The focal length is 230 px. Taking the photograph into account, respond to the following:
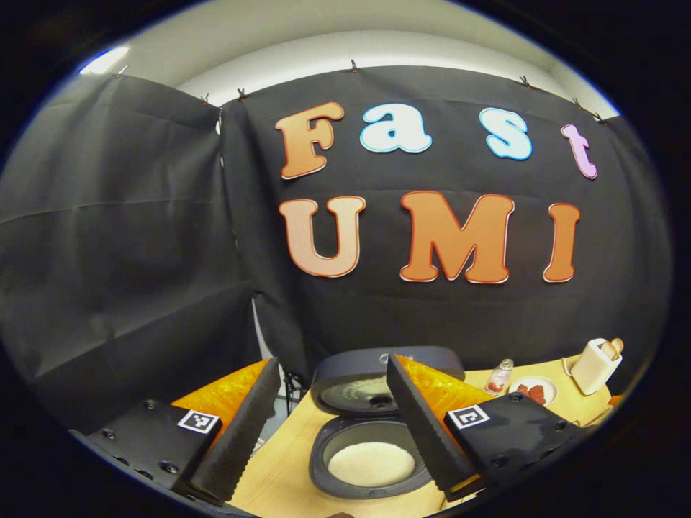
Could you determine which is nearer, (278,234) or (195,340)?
(195,340)

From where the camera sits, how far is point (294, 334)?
109.1cm

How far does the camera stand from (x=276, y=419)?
1178 mm

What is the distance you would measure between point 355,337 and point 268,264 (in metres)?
0.516

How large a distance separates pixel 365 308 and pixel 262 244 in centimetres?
53.6

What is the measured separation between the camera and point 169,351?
502mm

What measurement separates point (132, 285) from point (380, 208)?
0.791 meters

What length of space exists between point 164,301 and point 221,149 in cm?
83.9

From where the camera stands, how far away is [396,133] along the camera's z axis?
648 millimetres

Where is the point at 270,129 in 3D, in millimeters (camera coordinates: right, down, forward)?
(-309, -630, 800)

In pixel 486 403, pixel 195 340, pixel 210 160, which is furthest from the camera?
pixel 210 160

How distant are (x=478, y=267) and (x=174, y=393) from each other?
1096mm

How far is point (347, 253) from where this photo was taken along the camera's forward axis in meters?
0.781

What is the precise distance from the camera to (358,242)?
75.8 centimetres

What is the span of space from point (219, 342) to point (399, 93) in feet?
4.195

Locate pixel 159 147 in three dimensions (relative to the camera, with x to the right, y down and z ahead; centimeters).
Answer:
(-63.5, -45.1, 50.9)

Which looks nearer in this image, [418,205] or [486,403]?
[486,403]

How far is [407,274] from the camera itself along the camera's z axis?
71.7 cm

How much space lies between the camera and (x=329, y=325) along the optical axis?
2.958 ft

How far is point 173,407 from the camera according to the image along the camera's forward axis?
0.186 feet

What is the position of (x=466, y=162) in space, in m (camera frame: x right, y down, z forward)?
(0.387, -0.340, 0.593)

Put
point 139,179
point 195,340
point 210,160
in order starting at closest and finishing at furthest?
point 139,179 < point 195,340 < point 210,160
